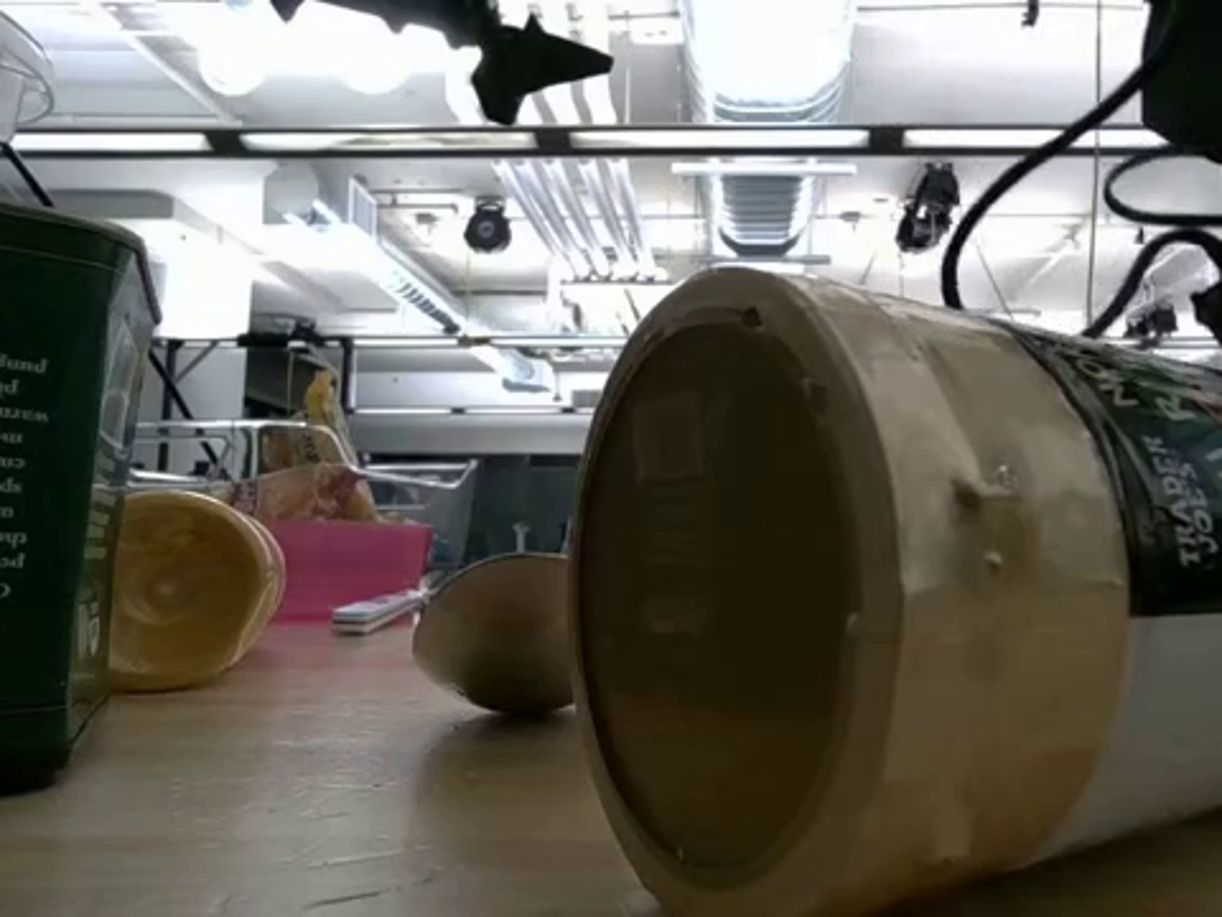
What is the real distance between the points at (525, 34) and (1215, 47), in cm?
45.5
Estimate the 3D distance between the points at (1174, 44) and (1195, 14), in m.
0.011
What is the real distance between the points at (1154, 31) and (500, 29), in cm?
42.8
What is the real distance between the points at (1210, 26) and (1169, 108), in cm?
2.7
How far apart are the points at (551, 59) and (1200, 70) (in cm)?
42.5
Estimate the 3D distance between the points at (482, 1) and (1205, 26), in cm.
43.8
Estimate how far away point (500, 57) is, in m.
0.576
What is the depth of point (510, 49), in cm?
57.7
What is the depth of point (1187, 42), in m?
0.290
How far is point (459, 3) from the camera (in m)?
0.542
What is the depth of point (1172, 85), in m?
0.297
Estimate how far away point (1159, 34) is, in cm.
30.4
